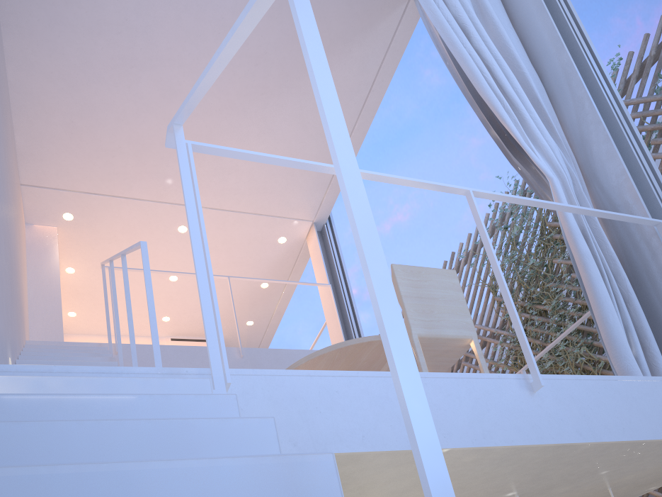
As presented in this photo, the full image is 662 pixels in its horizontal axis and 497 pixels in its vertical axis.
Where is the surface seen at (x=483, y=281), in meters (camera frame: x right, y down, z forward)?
(1.25, 0.26, 5.06)

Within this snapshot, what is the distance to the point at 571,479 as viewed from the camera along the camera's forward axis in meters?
1.39

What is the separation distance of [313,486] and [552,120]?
6.76 feet

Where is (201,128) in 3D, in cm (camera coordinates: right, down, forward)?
(-69, -59, 355)

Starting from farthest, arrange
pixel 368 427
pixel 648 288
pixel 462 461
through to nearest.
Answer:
1. pixel 648 288
2. pixel 462 461
3. pixel 368 427

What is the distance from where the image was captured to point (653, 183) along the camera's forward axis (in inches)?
78.0

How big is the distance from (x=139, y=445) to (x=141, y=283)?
13.0ft

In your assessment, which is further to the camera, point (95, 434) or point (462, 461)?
point (462, 461)

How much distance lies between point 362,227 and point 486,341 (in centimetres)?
471

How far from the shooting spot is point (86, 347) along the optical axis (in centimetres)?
281

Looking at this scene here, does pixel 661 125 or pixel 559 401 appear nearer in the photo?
pixel 559 401

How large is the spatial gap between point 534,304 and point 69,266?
324 cm

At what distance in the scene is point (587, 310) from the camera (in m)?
4.02

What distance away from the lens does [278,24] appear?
129 inches

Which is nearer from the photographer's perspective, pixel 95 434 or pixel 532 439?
pixel 95 434

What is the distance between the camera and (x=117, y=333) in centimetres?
246

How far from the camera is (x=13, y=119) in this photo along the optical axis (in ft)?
10.8

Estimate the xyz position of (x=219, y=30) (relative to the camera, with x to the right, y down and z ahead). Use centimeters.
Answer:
(-52, -92, 323)

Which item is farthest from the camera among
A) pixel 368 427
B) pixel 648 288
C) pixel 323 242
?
pixel 323 242

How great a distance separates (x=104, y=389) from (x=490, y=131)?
213 centimetres

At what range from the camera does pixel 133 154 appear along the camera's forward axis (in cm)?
356

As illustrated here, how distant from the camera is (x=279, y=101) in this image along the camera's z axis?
11.6 feet

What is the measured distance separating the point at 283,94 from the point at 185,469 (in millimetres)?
3270
